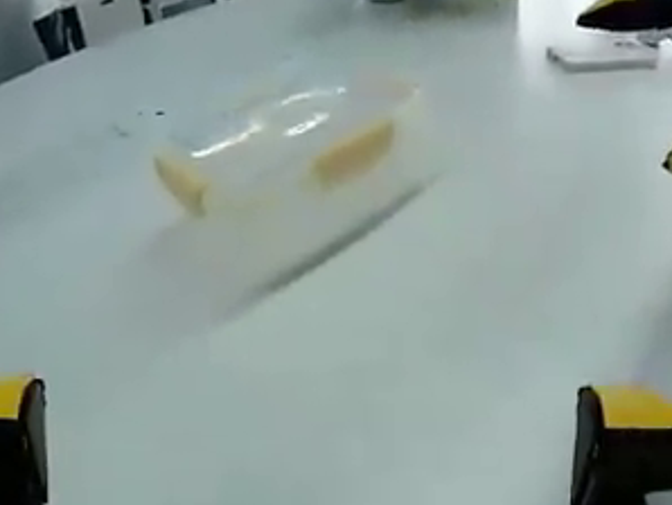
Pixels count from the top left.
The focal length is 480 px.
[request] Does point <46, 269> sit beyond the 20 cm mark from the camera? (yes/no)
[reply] yes
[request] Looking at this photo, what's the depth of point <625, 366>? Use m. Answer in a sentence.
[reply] The distance between the lens and point <625, 366> is 0.215 m.
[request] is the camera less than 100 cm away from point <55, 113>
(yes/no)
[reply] yes
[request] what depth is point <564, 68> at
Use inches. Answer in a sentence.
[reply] The range from the camera to point <564, 68> is 19.9 in.
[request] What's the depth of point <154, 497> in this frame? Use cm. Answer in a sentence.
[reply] Point <154, 497> sits 19.3 cm from the camera.
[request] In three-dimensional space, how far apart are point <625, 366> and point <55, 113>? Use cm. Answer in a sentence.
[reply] Point <55, 113> lies at a distance from point <625, 366> of about 73.6 cm.
